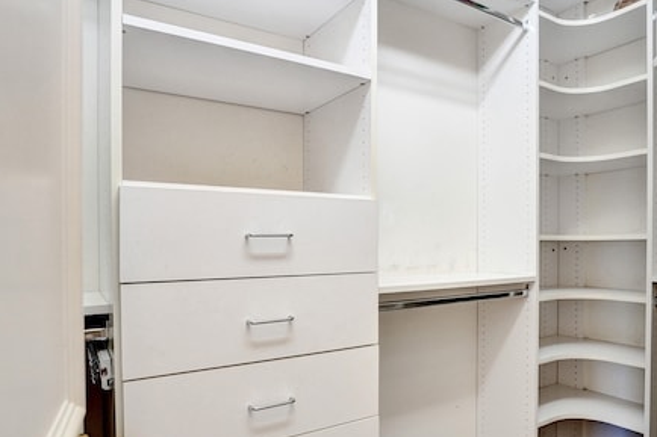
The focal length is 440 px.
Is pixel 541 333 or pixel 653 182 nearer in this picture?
pixel 653 182

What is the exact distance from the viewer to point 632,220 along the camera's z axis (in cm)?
200

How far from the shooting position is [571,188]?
2.24 m

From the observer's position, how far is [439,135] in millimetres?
1919

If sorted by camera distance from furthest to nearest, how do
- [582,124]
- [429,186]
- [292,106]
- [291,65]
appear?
[582,124] > [429,186] > [292,106] > [291,65]

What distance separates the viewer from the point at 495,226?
188 cm

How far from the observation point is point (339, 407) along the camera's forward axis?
3.97 feet

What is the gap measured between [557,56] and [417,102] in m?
0.92

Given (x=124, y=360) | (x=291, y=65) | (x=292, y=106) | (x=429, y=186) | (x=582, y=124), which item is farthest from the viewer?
(x=582, y=124)

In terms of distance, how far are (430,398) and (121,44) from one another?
1675 millimetres

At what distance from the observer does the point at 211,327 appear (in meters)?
1.05

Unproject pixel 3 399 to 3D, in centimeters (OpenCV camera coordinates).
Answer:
(-25, 14, 35)

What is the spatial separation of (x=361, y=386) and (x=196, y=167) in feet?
2.77

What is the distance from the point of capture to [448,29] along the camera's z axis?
1.97 meters

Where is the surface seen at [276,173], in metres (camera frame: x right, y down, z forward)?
(-0.18, -0.15, 1.57)

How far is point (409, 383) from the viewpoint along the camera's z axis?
5.93 ft

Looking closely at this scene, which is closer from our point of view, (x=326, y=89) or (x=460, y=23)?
(x=326, y=89)

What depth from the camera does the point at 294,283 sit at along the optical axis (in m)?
1.16

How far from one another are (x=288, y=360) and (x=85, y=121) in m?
0.88

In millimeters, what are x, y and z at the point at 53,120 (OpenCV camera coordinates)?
(-303, -107, 526)

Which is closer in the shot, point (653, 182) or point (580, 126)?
point (653, 182)

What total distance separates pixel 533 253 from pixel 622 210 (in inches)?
27.4

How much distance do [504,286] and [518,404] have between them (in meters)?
0.51
